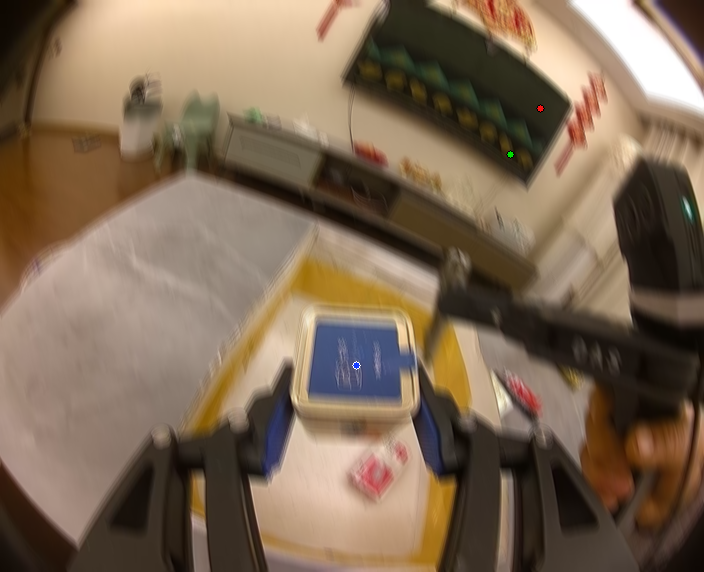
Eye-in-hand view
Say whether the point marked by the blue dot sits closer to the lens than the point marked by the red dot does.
Yes

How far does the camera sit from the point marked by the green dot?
1.388 m

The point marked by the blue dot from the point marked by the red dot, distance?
2.066 m

